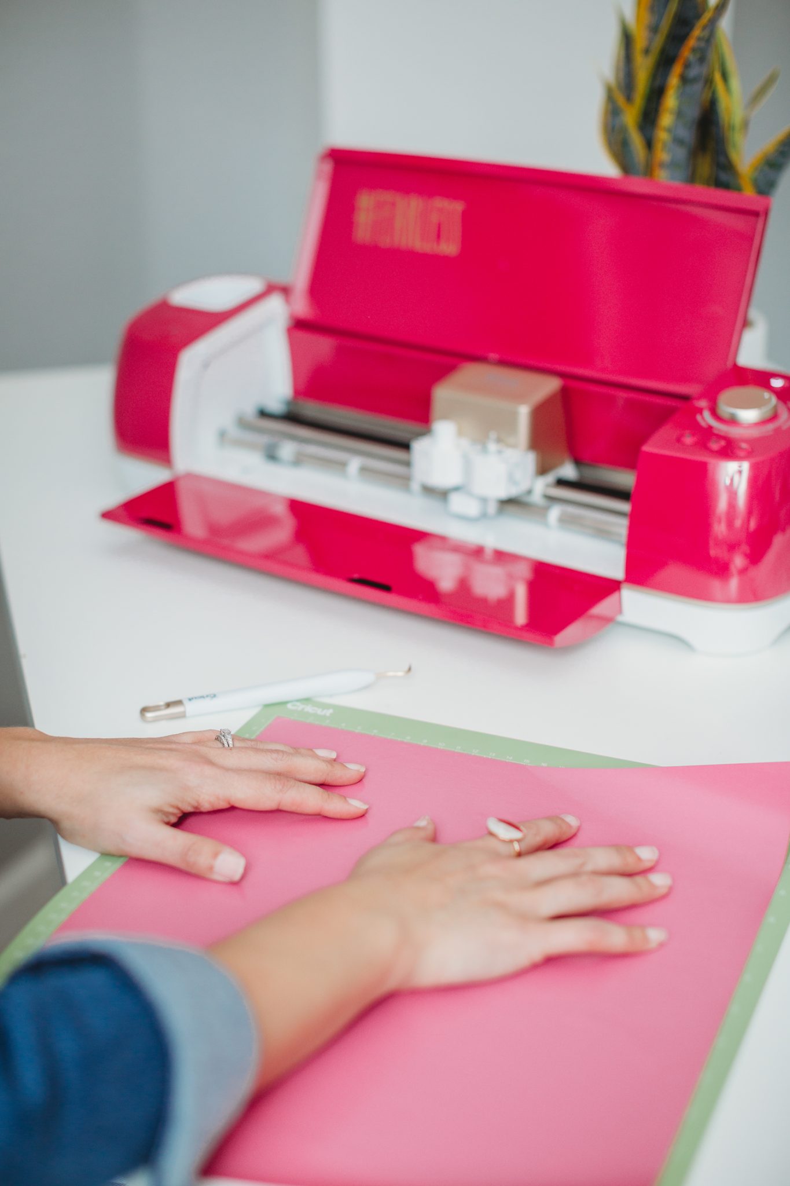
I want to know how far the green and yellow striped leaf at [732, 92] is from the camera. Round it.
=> roughly 1.5 m
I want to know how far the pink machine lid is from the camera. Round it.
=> roughly 1.4 m
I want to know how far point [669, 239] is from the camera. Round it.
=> roughly 1.3 m
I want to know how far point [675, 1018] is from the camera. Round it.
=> roughly 0.9 m
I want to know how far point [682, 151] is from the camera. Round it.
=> roughly 1.5 m
